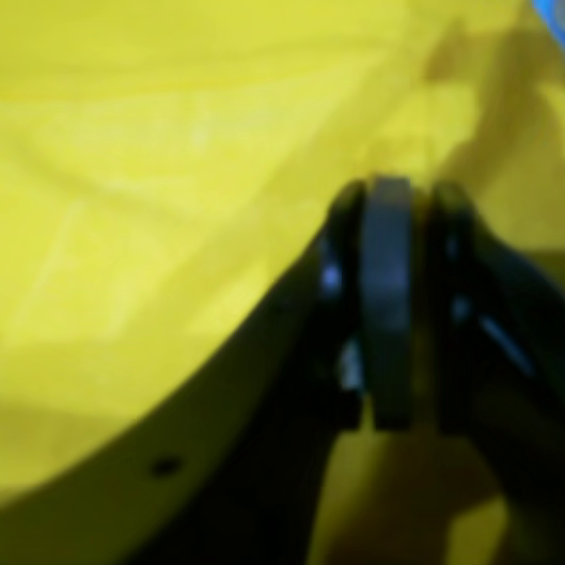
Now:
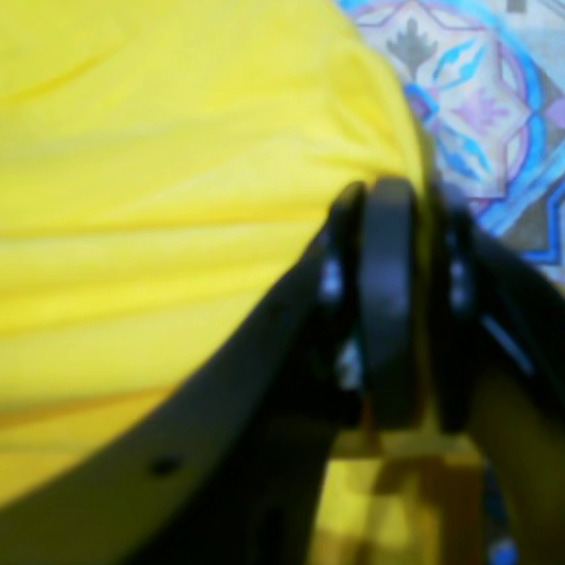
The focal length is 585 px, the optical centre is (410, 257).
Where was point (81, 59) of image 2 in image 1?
hidden
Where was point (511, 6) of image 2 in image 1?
out of view
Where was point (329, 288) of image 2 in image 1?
on the gripper
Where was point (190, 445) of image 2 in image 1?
on the gripper
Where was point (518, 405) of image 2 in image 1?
on the gripper
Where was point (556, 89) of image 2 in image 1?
out of view
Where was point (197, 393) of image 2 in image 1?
on the gripper
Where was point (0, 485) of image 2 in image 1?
out of view
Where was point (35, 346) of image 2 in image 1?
out of view
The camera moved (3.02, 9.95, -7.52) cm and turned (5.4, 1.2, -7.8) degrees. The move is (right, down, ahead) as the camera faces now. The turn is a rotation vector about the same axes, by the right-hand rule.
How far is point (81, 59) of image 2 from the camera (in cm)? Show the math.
Same point in image 1: hidden, so can't triangulate
Depth by eye ≈ 16.6 cm
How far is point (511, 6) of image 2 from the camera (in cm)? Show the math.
Same point in image 1: out of view, so can't triangulate
Depth by eye ≈ 20.4 cm
